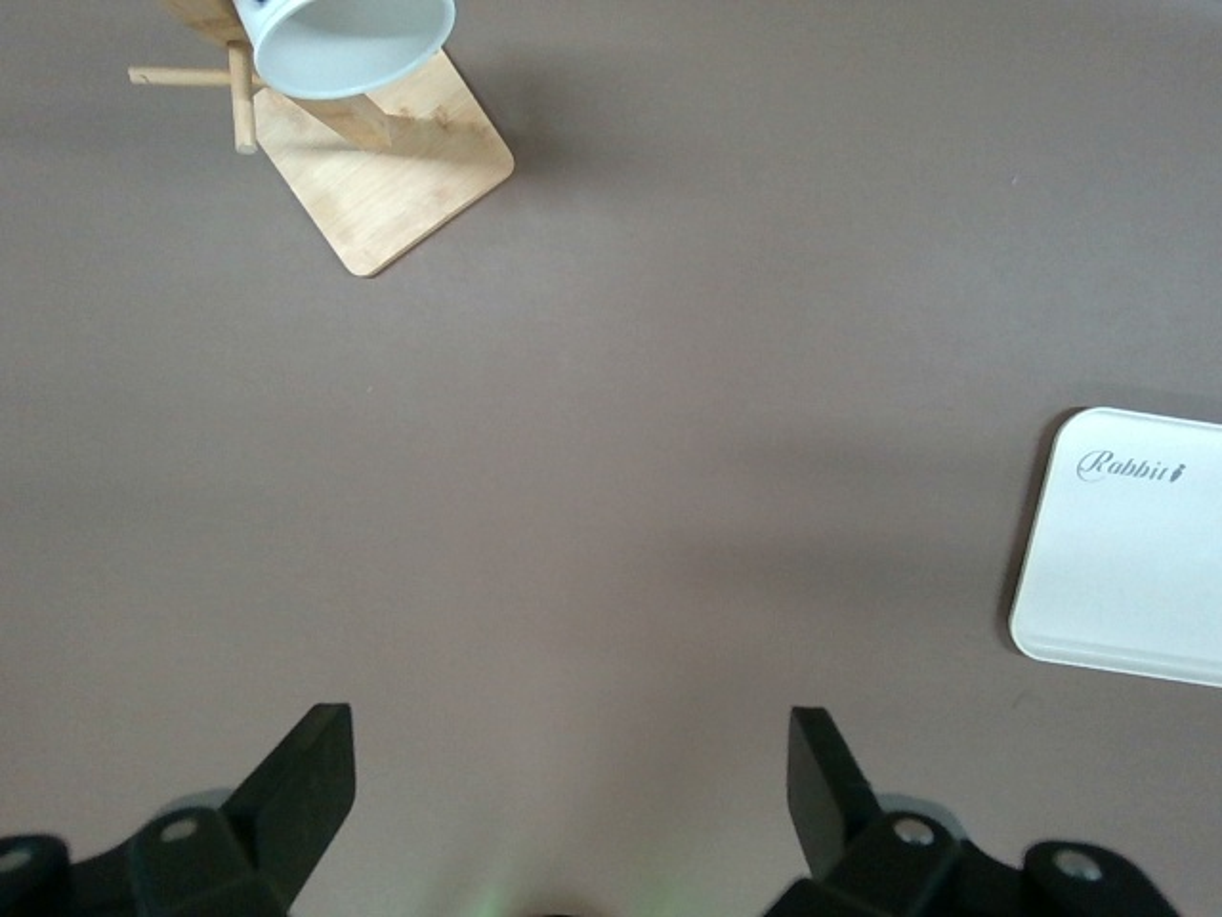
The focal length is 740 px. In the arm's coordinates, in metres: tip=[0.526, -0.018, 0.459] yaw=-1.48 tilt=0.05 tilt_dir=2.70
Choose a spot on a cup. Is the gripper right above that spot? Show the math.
Cup: pixel (319, 48)
Where the gripper would land: (620, 465)
Offset right in the picture ≈ -0.119 m
Offset up in the picture ≈ 0.221 m
Picture right, in the arm's axes = (cos(yaw), sin(yaw)) = (cos(-1.48), sin(-1.48)) = (0.091, -0.996)
Picture up, in the arm's axes = (-sin(yaw), cos(yaw)) = (0.996, 0.091)
Move = offset right × picture right + offset up × picture up = -0.119 × (0.091, -0.996) + 0.221 × (0.996, 0.091) = (0.209, 0.139) m
Target = tip + move = (0.526, -0.018) + (0.209, 0.139) = (0.735, 0.121) m
Distance to move = √(0.209² + 0.139²) = 0.251 m
Lined up (within 0.02 m)? 0.251 ≥ 0.02, so no
